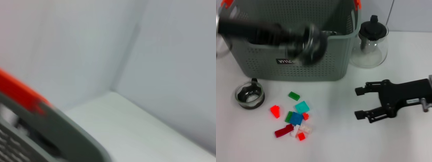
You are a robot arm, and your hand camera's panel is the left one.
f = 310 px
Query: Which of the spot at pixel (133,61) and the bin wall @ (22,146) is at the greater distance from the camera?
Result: The spot at pixel (133,61).
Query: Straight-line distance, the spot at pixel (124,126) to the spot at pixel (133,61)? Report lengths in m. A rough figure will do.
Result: Approximately 0.21 meters.
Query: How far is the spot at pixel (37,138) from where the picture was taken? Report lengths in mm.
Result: Approximately 399 millimeters.
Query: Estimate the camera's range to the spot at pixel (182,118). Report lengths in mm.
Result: Approximately 850 millimeters.
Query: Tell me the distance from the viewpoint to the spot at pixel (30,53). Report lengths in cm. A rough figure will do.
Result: Approximately 54 centimeters.
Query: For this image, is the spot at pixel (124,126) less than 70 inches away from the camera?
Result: Yep.
